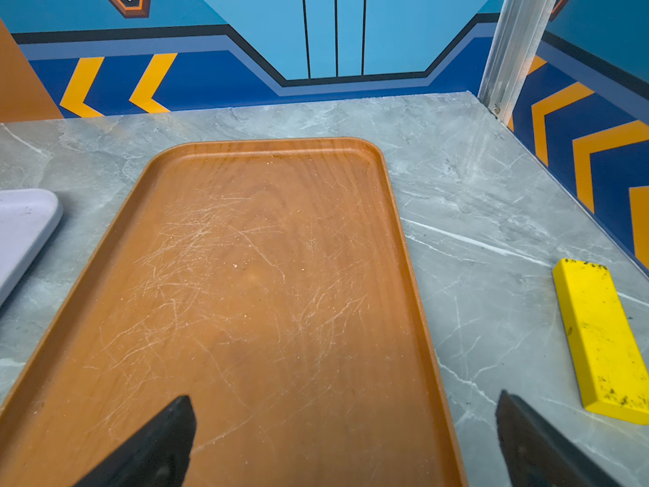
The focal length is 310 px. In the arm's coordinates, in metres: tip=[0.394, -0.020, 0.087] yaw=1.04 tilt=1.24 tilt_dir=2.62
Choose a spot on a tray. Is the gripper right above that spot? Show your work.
Tray: at (244, 299)
Going straight down, the gripper lands at: (348, 464)
Gap right in the image ≈ -0.069 m
Gap up in the image ≈ 0.085 m
Image right, in the arm's axes = (cos(yaw), sin(yaw)) = (cos(1.04), sin(1.04)) = (0.506, 0.862)
Image up, in the arm's axes = (-sin(yaw), cos(yaw)) = (-0.862, 0.506)
Move = gap right · image right + gap up · image up = -0.069 · (0.506, 0.862) + 0.085 · (-0.862, 0.506) = (-0.108, -0.016) m
Target = tip + move = (0.394, -0.020) + (-0.108, -0.016) = (0.286, -0.036) m
Distance to move = √((-0.108)² + (-0.016)²) = 0.109 m
Lined up (within 0.02 m)? 0.109 ≥ 0.02, so no
